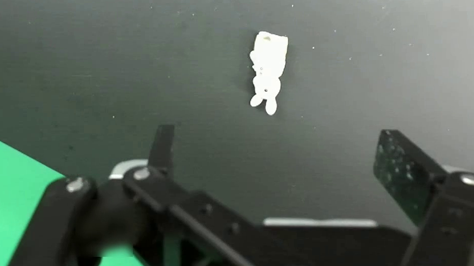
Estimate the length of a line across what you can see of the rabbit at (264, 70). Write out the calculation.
Actual size: about 9.4 cm
Edges: (258, 105), (272, 33)
Size in the image = sqrt((272 - 258)^2 + (105 - 33)^2) = 73 px
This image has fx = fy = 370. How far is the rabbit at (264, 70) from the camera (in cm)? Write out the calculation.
Distance from the camera = focal length * actual size / size in the image = 370 * 9.4 / 73 = 47.6 cm
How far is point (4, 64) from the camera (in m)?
0.523
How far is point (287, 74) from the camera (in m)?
0.468
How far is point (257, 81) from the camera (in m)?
0.467
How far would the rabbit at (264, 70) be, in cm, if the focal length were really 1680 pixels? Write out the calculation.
Distance from the camera = focal length * actual size / size in the image = 1680 * 9.4 / 73 = 216.3 cm
